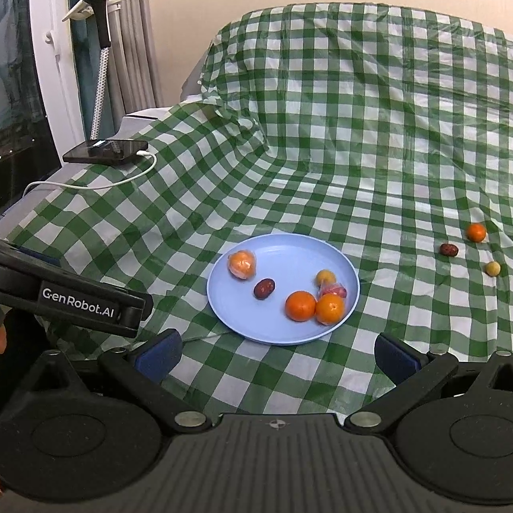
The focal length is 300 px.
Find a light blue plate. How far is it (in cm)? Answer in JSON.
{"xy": [237, 315], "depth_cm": 36.3}
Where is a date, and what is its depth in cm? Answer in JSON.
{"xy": [448, 249], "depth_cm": 43.3}
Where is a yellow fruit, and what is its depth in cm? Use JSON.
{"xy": [492, 268], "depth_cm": 39.1}
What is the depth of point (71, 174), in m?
0.363
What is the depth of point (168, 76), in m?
0.909
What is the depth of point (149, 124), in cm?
48.6
